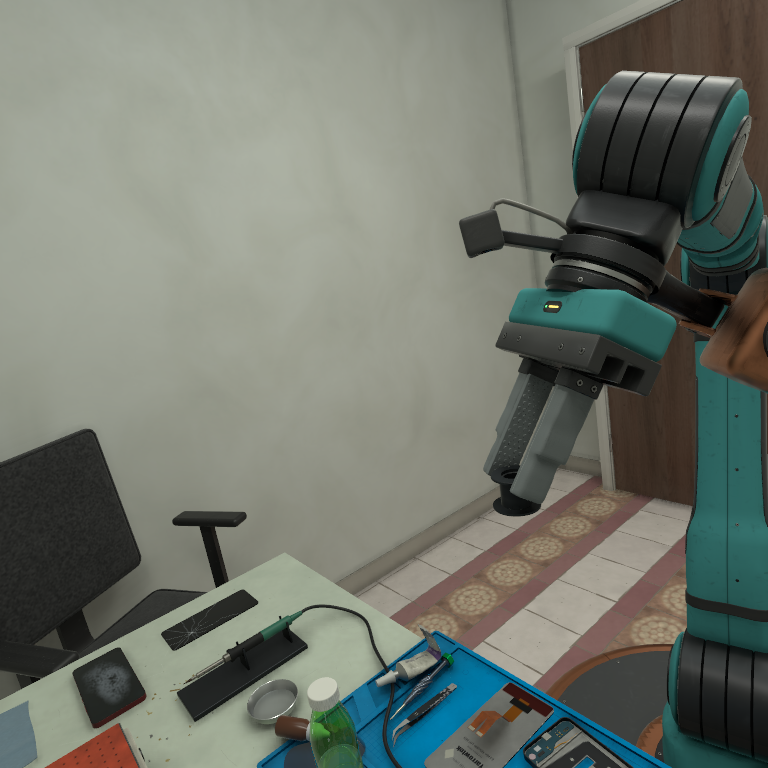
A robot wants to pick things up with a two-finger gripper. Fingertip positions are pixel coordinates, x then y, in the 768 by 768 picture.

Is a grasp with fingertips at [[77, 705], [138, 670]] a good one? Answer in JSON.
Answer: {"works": true}

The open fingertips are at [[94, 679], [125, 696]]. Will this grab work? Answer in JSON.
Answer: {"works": false, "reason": "too_narrow"}

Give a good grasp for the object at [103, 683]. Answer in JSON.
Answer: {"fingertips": [[76, 703], [138, 669]]}

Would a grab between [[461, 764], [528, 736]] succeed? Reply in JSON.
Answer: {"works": false, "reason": "slips"}

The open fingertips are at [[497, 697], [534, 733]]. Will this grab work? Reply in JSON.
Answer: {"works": false, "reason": "misses"}

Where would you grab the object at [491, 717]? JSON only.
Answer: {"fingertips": [[466, 758], [506, 711]]}

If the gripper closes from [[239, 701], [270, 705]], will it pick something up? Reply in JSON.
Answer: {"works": true}

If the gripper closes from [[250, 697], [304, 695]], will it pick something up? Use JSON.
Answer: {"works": true}

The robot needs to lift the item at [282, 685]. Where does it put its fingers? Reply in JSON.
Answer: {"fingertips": [[242, 714], [300, 685]]}

